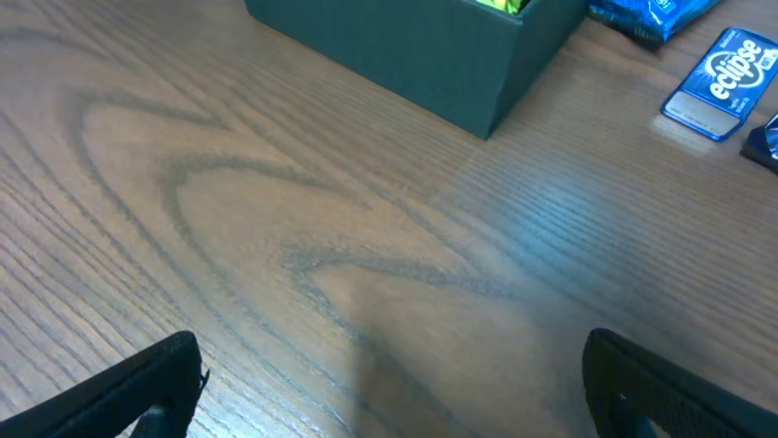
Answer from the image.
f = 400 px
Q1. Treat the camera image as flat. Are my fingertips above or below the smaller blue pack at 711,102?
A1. below

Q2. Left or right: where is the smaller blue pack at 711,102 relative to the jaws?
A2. right

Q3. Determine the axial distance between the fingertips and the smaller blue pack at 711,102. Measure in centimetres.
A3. 15.9 cm

